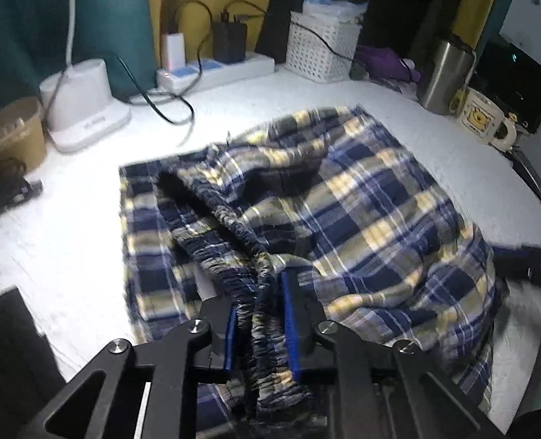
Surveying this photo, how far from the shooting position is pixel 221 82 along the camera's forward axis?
13.23 inches

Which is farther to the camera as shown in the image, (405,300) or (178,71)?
(178,71)

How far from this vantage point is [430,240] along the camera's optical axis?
0.15 metres

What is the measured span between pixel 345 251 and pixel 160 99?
0.980 ft

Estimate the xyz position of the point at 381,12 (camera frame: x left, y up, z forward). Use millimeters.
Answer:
(-307, 555, 478)

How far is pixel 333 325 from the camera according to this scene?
79 mm

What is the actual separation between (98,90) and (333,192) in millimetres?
287

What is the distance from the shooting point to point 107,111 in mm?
248

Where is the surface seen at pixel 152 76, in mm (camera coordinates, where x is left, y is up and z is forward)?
(167, 203, 297)

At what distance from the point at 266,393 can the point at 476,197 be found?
33.9 centimetres

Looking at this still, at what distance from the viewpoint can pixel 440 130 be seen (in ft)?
1.17

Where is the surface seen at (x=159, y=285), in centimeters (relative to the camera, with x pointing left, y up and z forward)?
(6.6, -4.0, 14.2)

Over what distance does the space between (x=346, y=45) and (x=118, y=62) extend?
13.99 inches

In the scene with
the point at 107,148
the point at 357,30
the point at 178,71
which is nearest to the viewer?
the point at 107,148

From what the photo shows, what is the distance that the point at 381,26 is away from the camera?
0.51 meters

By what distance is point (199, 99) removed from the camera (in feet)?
1.00

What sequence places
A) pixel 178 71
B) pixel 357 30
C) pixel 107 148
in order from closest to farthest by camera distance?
pixel 107 148
pixel 178 71
pixel 357 30

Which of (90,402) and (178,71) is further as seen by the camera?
(178,71)

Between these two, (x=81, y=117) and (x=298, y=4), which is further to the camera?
(x=298, y=4)

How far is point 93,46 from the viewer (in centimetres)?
19.9

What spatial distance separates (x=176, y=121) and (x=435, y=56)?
0.46m

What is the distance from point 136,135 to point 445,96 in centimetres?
51.9

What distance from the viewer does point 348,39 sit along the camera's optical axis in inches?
13.51
